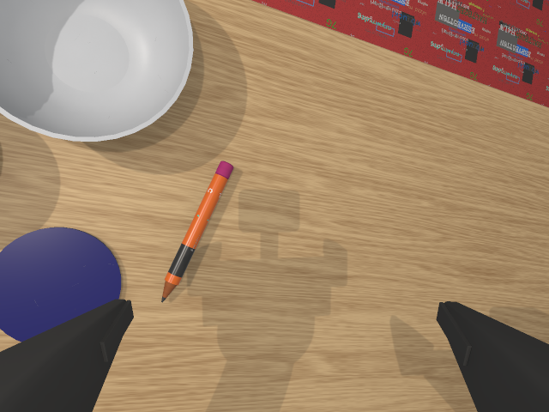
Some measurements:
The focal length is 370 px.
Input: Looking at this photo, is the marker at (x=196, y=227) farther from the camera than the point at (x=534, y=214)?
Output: no
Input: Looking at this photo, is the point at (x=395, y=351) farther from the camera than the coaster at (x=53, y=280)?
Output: yes
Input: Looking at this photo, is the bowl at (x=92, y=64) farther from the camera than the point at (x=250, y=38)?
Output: no
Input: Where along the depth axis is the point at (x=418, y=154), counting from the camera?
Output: about 40cm
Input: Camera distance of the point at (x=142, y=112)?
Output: about 27cm
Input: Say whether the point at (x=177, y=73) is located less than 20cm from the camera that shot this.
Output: no
